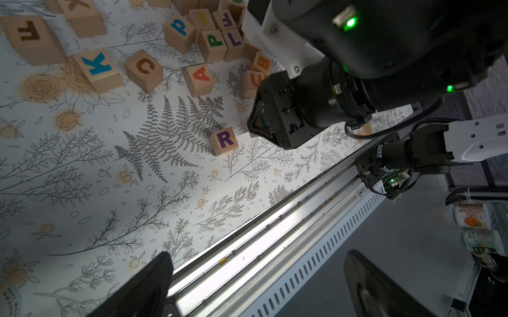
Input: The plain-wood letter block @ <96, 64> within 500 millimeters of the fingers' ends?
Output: Yes.
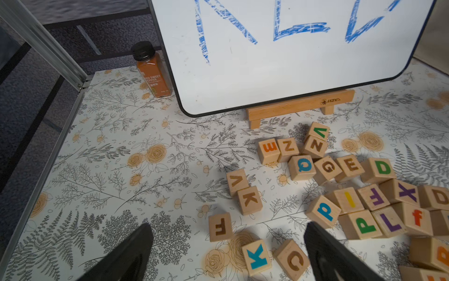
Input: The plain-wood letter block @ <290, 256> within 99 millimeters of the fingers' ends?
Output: No.
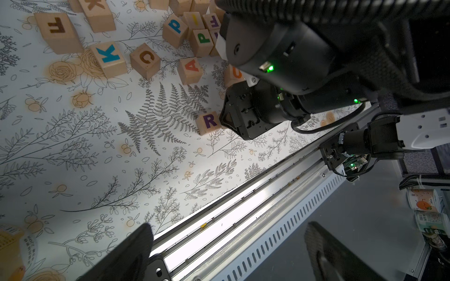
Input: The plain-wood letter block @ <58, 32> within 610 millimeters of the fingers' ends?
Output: Yes.
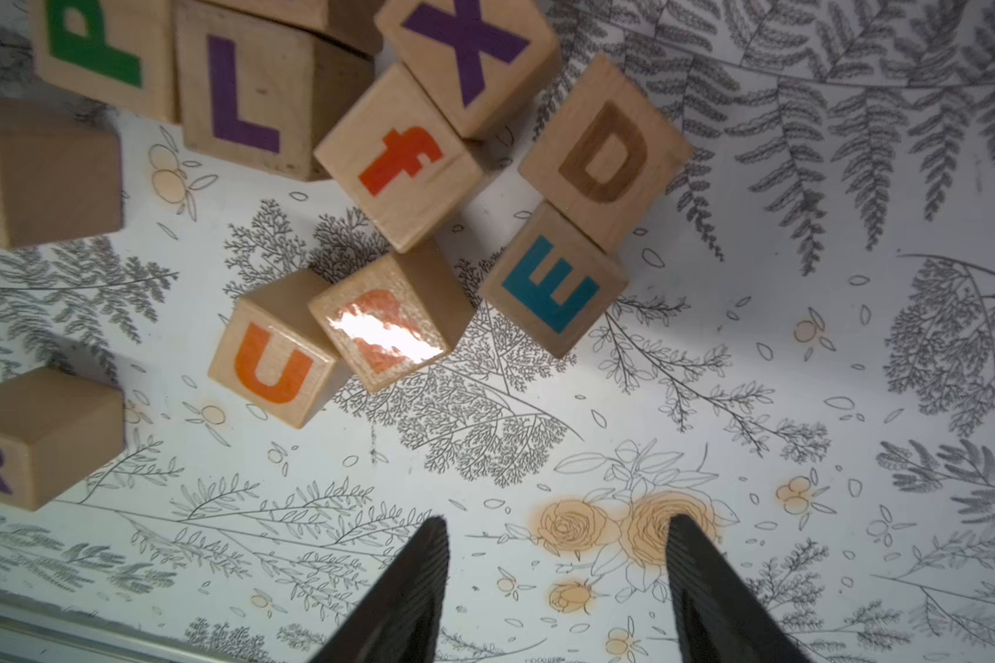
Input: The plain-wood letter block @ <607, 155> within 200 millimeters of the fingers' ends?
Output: Yes.
